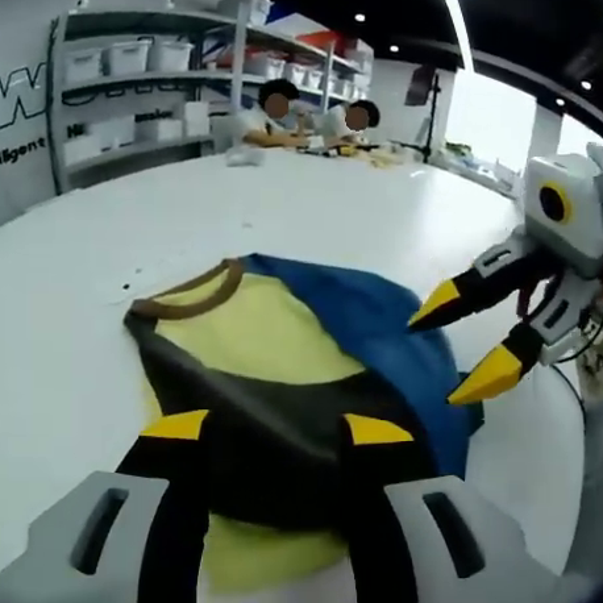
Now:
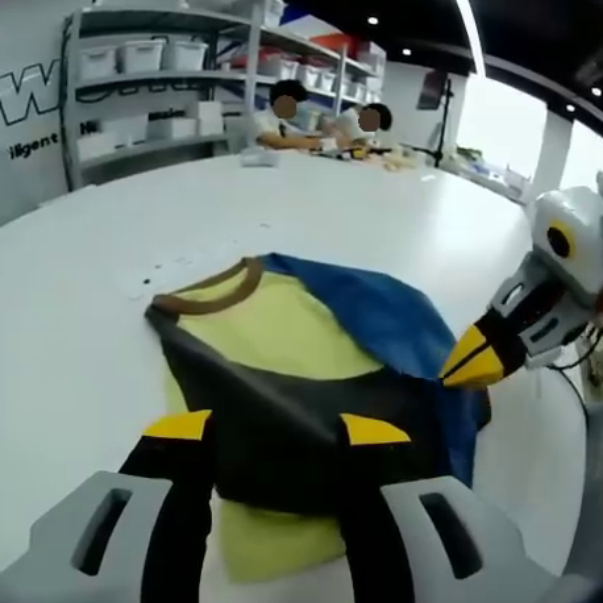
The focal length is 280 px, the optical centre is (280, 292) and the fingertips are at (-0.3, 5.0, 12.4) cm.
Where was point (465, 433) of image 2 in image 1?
[456, 436]
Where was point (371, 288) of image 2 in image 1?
[356, 287]
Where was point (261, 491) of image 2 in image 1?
[246, 500]
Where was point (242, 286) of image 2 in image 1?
[222, 288]
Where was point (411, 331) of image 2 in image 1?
[396, 330]
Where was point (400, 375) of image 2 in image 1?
[385, 377]
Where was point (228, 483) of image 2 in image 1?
[216, 490]
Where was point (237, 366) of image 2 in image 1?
[216, 373]
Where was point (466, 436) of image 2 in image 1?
[458, 439]
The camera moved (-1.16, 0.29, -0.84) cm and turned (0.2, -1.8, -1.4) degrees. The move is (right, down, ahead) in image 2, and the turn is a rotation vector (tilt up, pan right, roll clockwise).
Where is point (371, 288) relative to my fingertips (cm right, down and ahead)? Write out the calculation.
In image 1: (356, 287)
Lens distortion: small
Without the rotation = (356, 287) rotated by (-0.2, 1.8, 1.4) degrees = (366, 290)
Parallax in x = 366 − 371 = -5 px, too small to triangulate
Estimated depth ≈ 28.8 cm
Right of the camera ≈ 9.8 cm
Down from the camera ≈ -0.4 cm
Offset = (right, down, depth) − fingertips = (9.8, -0.4, 28.8) − (-0.3, 5.0, 12.4) = (10.1, -5.4, 16.4) cm
Between the fingers? no
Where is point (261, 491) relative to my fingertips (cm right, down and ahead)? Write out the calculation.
In image 1: (246, 500)
Lens distortion: too large to triangulate
Estimated depth ≈ 13.8 cm
Right of the camera ≈ -1.1 cm
Down from the camera ≈ 12.0 cm
Offset = (right, down, depth) − fingertips = (-1.1, 12.0, 13.8) − (-0.3, 5.0, 12.4) = (-0.8, 7.0, 1.4) cm
Between the fingers? no
